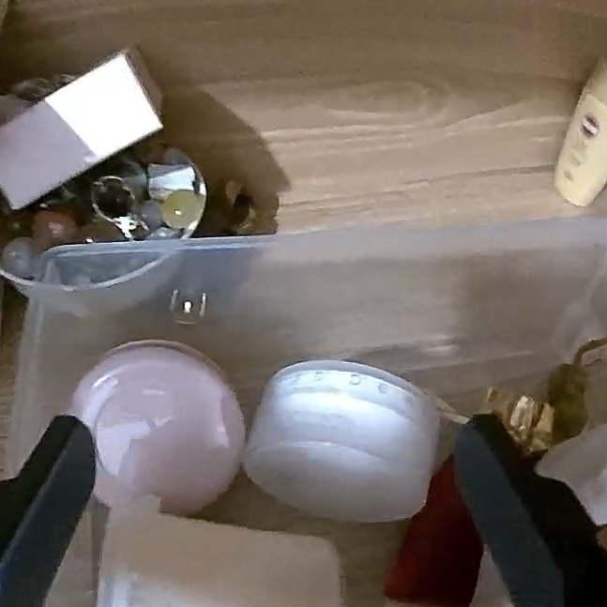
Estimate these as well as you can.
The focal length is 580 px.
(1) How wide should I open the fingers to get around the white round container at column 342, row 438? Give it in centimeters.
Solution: Around 6cm across.
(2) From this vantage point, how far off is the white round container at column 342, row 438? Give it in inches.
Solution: It's roughly 7in from the lens.
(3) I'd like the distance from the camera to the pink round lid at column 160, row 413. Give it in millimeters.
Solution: 178mm.
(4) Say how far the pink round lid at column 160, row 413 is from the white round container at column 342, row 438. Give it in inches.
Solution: Looks like 2in.
